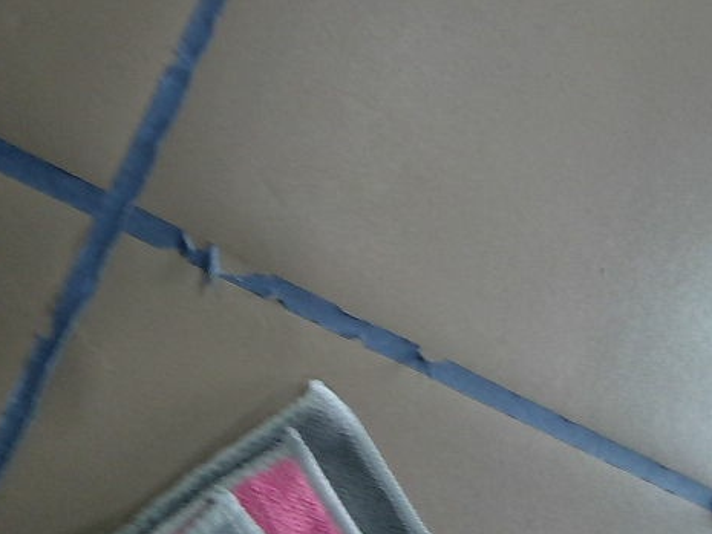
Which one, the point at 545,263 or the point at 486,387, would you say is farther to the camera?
the point at 545,263

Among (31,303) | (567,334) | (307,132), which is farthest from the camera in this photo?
(567,334)

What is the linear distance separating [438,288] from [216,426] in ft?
0.35

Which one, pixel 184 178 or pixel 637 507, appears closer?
pixel 184 178

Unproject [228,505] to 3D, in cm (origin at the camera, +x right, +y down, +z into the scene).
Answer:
(-4.4, 8.2, 24.5)

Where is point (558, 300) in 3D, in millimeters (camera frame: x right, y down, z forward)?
(91, 15, 320)

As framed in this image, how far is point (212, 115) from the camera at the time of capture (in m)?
0.27

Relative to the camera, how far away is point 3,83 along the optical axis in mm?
236

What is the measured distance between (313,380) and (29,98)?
0.14 meters

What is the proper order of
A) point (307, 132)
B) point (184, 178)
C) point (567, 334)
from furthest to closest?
point (567, 334), point (307, 132), point (184, 178)

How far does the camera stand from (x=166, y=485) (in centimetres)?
24.0

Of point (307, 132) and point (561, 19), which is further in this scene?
point (561, 19)

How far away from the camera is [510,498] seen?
296mm

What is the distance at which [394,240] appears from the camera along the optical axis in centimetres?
29.0

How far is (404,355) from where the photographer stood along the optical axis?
0.934ft

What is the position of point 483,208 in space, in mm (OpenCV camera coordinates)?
(55, -25, 310)

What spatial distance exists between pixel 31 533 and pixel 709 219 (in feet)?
1.10

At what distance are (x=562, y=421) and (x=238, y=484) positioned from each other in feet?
0.48

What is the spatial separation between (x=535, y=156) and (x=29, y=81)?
0.21 meters

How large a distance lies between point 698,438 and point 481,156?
0.17 m

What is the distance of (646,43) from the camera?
367 mm

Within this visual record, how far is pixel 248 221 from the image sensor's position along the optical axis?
26.5 cm

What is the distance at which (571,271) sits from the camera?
32.6 cm
